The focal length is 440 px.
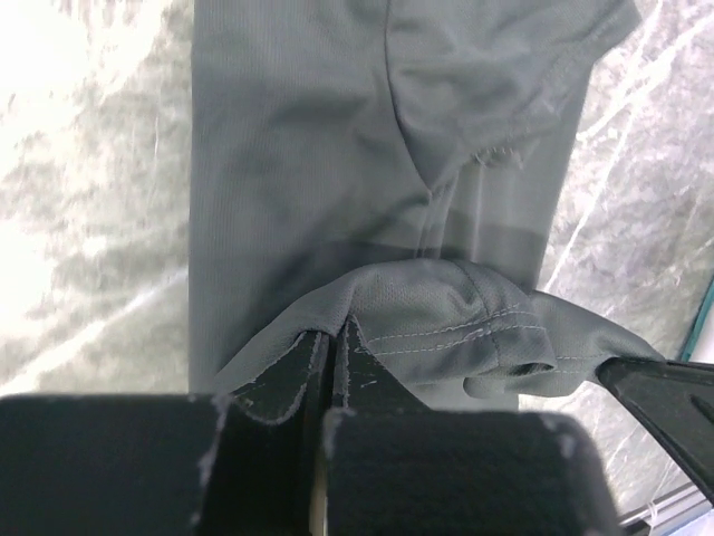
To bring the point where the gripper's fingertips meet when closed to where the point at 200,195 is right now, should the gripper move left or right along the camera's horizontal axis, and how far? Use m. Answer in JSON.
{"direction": "left", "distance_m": 0.054}

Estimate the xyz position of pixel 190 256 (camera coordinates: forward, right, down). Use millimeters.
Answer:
(174, -66, -6)

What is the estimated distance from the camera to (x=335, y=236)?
0.196 meters

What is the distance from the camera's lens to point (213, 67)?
15.5cm

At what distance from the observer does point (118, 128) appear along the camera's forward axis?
0.499 ft

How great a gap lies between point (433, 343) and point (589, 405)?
0.881 ft

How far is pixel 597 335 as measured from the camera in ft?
0.630

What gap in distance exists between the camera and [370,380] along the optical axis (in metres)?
0.088

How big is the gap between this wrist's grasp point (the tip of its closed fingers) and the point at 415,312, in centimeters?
3.1

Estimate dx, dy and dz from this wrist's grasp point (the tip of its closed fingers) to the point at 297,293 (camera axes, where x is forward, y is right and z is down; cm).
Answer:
(4.5, -2.0, -0.8)

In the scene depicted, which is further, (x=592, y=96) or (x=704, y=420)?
(x=592, y=96)

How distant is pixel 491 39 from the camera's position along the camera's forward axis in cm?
19.5

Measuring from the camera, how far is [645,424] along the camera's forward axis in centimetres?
19.3

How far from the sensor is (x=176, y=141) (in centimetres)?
16.2

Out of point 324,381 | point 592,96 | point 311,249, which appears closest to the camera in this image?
point 324,381

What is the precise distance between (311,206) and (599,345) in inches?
5.55

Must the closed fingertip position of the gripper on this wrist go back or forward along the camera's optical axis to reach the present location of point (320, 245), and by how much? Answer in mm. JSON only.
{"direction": "forward", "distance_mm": 45}

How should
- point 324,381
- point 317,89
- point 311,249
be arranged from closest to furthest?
point 324,381 → point 317,89 → point 311,249

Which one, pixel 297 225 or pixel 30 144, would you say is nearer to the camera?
pixel 30 144

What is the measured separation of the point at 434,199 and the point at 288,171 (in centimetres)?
7.4

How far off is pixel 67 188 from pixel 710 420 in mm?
264

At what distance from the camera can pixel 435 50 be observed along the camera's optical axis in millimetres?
184

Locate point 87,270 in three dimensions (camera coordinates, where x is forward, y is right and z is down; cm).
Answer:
(16.2, -10.0, 0.0)

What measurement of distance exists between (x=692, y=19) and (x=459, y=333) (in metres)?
0.263

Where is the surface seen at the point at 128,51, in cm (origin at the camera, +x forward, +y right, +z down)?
(14.6, -7.7, -7.4)

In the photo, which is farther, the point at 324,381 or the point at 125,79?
the point at 125,79

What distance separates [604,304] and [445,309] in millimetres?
217
